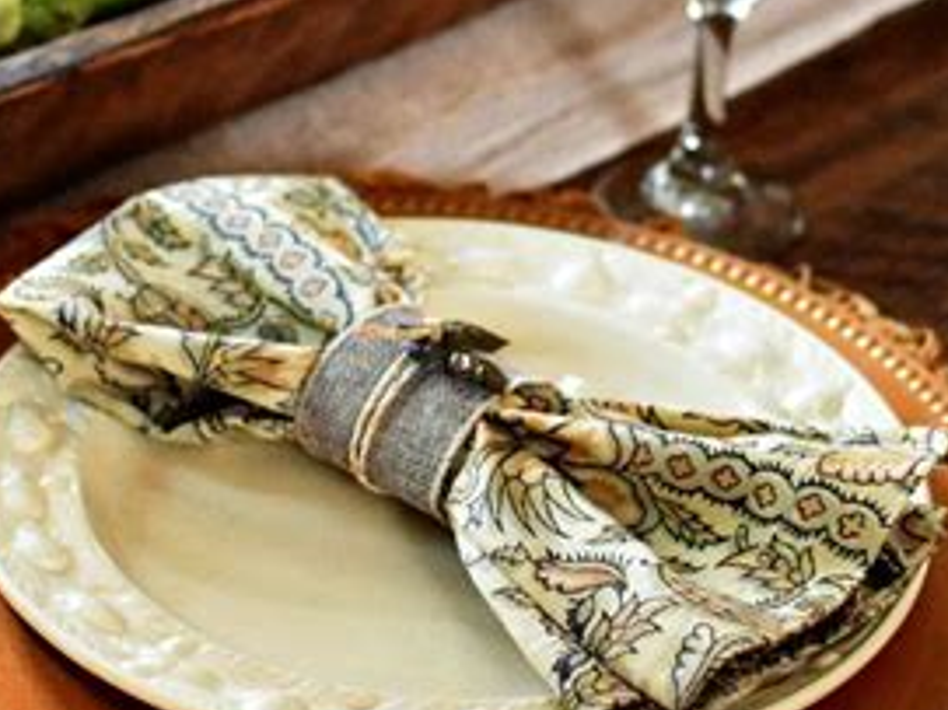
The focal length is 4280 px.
How far away from the viewer does the white ceramic dinner plate at (358, 568) sit (mm)? No need to be exact. Answer in a sentence. -> Its depth is about 1141 mm.
need distance the patterned cloth napkin at (487, 449) to the white ceramic dinner plate at (358, 568)
Give it in mm. No need to be exact. Tell me briefly. -> Around 49 mm, point to point.
